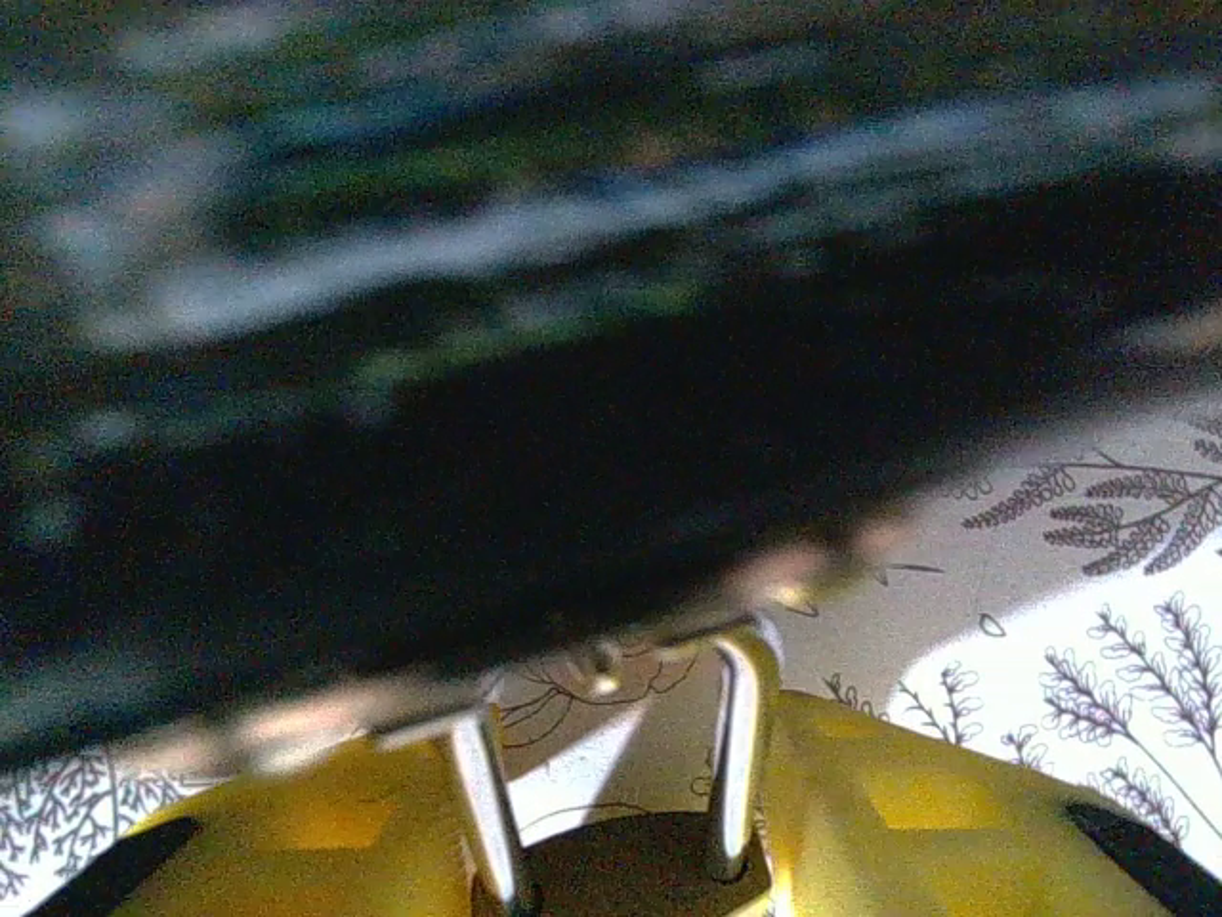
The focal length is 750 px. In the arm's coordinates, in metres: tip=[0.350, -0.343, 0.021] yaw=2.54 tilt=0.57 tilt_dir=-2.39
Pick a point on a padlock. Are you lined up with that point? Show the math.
Padlock: pixel (736, 755)
Where the gripper would land: (627, 724)
Gap right in the picture ≈ 0.012 m
Gap up in the picture ≈ -0.002 m
Picture right, in the arm's axes = (cos(yaw), sin(yaw)) = (cos(2.54), sin(2.54)) = (-0.824, 0.566)
Picture up, in the arm's axes = (-sin(yaw), cos(yaw)) = (-0.566, -0.824)
Move = gap right × picture right + gap up × picture up = 0.012 × (-0.824, 0.566) + (-0.002) × (-0.566, -0.824) = (-0.009, 0.008) m
Target = tip + move = (0.350, -0.343) + (-0.009, 0.008) = (0.341, -0.335) m
Length of the move = √((-0.009)² + 0.008²) = 0.012 m
Lined up (within 0.02 m)? 0.012 < 0.02, so yes
